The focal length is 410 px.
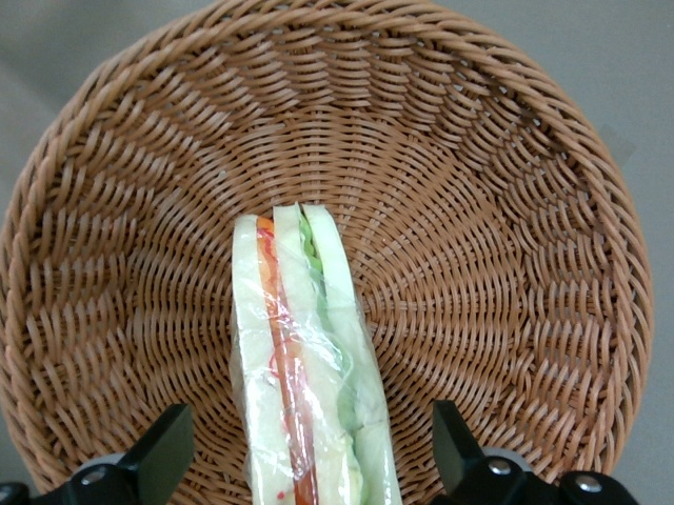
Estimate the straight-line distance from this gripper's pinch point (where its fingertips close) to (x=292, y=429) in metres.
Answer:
0.029

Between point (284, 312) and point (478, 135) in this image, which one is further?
point (478, 135)

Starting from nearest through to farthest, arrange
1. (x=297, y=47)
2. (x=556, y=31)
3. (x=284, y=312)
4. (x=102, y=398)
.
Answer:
(x=284, y=312), (x=297, y=47), (x=102, y=398), (x=556, y=31)

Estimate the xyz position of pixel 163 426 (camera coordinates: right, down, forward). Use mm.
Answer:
(-55, 52, 126)

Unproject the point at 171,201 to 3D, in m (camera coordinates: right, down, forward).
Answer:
(-0.090, -0.031, 0.217)

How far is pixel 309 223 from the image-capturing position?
193mm

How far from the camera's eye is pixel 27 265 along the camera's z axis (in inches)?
7.06

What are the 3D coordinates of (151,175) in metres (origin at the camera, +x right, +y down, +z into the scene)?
(-0.098, -0.043, 0.210)

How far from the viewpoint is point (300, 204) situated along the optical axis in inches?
8.01

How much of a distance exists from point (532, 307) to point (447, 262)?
0.053 meters

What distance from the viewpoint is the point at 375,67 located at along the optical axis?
0.195 metres

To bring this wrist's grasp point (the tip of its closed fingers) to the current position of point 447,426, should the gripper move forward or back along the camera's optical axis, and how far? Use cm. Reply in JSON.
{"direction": "back", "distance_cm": 3.7}

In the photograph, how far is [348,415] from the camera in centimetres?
13.9

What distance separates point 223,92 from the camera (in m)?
0.198

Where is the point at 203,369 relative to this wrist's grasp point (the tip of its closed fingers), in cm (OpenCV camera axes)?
(-6.2, 0.8, 5.7)

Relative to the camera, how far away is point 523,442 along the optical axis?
0.211m

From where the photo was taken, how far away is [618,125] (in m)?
0.235

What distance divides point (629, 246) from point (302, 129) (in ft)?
0.545

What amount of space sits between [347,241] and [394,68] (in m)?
0.088

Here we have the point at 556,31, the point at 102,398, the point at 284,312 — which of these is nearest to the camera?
the point at 284,312

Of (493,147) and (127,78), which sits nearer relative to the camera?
(127,78)

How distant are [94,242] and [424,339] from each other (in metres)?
0.179

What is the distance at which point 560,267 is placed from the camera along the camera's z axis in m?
0.206

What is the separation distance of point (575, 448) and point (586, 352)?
0.147ft

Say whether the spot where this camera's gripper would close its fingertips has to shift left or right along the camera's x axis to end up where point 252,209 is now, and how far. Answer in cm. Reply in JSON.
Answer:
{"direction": "left", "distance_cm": 3.4}

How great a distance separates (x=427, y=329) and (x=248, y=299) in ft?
0.345

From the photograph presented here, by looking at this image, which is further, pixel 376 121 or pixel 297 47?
pixel 376 121
